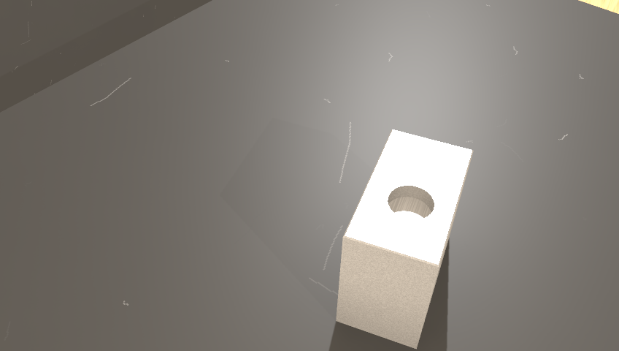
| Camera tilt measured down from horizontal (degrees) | 45 |
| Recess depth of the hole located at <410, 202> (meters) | 0.006 |
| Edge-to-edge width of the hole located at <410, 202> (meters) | 0.017 |
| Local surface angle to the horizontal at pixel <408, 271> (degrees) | 90 |
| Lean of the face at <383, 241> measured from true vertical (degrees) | 90 |
